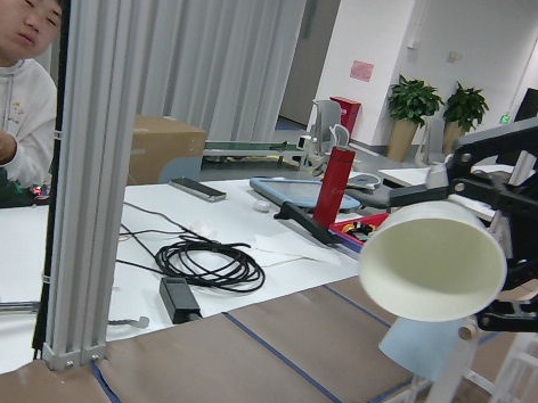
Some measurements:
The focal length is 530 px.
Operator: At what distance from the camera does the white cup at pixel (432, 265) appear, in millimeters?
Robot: 375 millimeters.
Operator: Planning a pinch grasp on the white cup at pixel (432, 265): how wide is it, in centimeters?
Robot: 8.9 centimeters.
